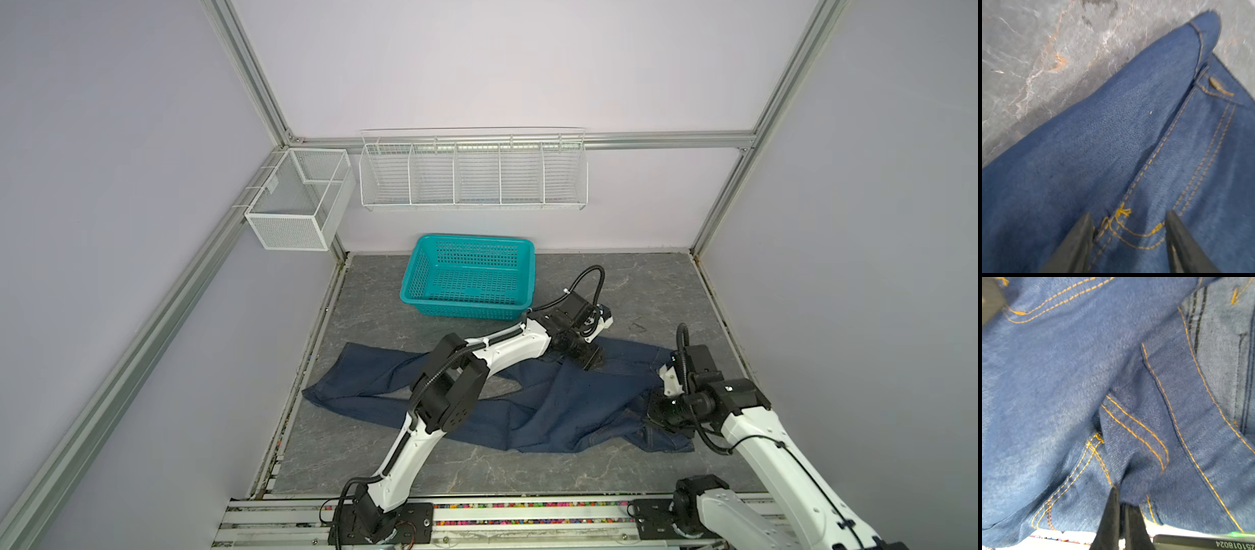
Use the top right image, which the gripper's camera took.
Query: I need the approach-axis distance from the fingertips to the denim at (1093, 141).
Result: 4.1 cm more.
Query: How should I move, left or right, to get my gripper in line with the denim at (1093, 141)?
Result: Should be left.
